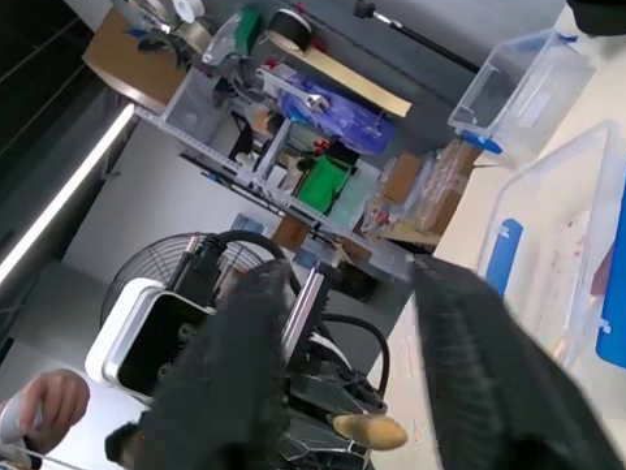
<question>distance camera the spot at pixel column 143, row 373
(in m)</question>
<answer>about 0.211m</answer>
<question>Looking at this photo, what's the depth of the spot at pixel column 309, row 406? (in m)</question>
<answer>about 0.193m</answer>
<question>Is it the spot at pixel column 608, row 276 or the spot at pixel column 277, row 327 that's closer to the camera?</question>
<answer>the spot at pixel column 277, row 327</answer>
